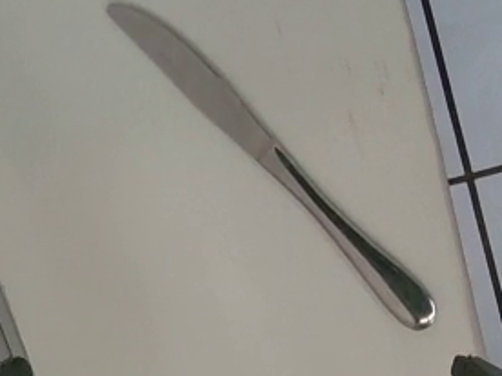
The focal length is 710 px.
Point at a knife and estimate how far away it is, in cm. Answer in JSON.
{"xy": [199, 80], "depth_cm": 29.9}
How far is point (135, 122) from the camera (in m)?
0.314
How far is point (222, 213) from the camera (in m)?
0.312
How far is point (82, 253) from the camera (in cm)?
34.2
